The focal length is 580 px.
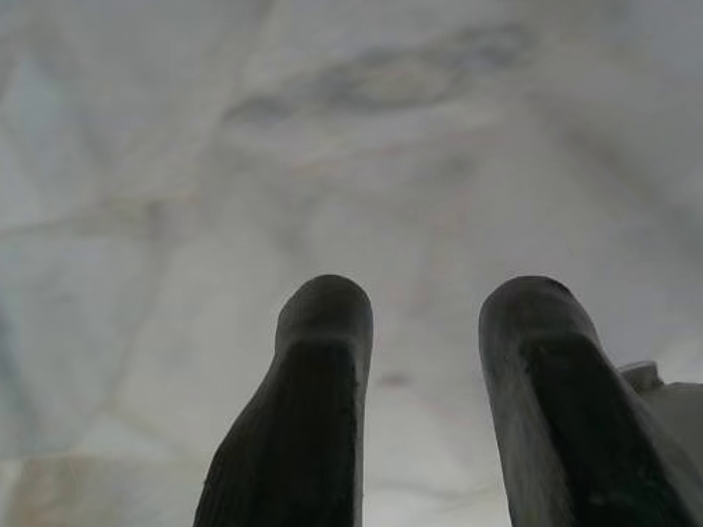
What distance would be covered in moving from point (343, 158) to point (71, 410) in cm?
49.6

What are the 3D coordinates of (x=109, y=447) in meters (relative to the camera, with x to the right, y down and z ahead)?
(-0.316, 0.242, 0.757)

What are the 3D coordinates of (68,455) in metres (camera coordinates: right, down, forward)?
(-0.376, 0.257, 0.773)

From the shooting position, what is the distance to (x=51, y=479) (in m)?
0.779

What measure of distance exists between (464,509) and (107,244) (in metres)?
0.555

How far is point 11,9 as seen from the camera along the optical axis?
0.830 meters

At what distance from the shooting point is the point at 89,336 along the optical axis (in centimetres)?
77.0

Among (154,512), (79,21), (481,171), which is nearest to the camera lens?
(481,171)

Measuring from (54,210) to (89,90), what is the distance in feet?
0.553

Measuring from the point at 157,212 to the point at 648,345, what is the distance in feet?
1.983

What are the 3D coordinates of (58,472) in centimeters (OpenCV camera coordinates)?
(-39.1, 28.1, 77.6)

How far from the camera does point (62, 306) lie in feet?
2.569

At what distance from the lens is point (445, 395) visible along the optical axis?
23.98 inches

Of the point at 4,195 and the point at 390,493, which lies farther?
the point at 4,195

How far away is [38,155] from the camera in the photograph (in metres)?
0.806

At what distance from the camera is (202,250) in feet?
2.395

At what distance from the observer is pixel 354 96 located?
0.652m

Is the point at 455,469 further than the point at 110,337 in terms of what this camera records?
No

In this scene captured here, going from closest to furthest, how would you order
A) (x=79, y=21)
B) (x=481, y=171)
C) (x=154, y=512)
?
(x=481, y=171)
(x=154, y=512)
(x=79, y=21)

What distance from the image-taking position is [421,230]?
0.616 metres

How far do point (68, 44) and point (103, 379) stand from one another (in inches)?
18.03

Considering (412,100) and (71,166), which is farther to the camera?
(71,166)

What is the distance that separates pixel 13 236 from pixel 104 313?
0.179 metres
